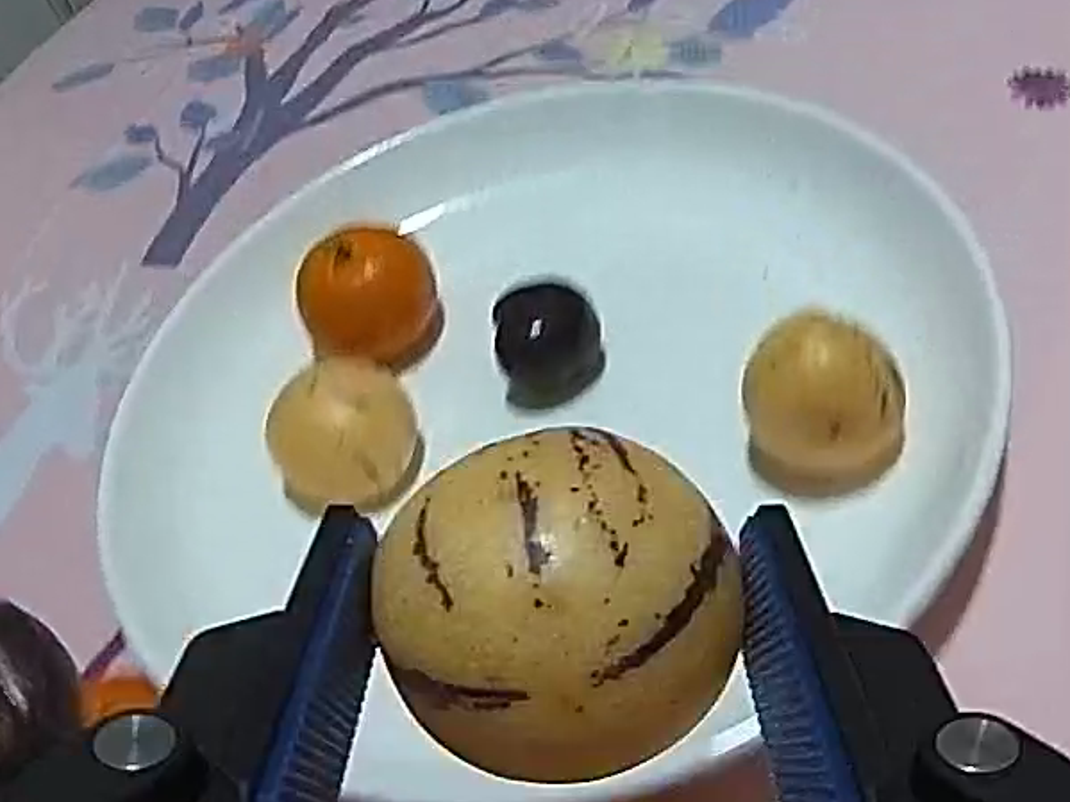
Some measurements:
Which direction should the tan oval fruit near x=558, y=584 be pushed, away from the camera or toward the camera, so it ends up the same distance from the lens as the pale yellow fruit near x=340, y=424?
away from the camera
Would it be correct to say the tan oval fruit near x=558, y=584 sits farther from the lens than the pale yellow fruit near x=340, y=424?
no
In the camera view, does sliding the tan oval fruit near x=558, y=584 away from the pale yellow fruit near x=340, y=424 mean moving it right or left?
right
